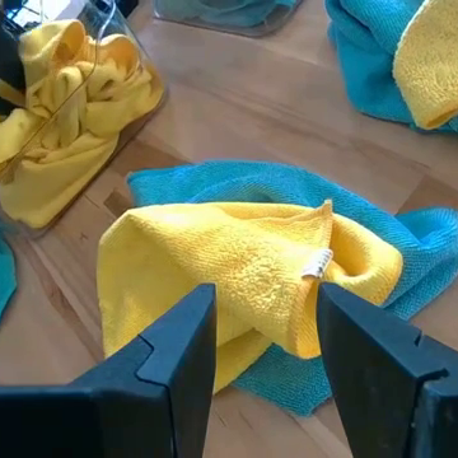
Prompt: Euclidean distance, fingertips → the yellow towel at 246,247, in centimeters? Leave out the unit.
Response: 14

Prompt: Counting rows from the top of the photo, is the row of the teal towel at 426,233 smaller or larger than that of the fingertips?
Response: smaller

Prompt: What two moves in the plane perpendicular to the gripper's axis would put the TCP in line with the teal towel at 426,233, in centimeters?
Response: 10 right / 3 down

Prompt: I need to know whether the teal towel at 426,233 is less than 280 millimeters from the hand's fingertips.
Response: yes

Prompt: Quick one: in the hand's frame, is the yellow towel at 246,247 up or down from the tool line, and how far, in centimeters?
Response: 4 down

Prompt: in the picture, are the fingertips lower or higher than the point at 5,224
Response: lower

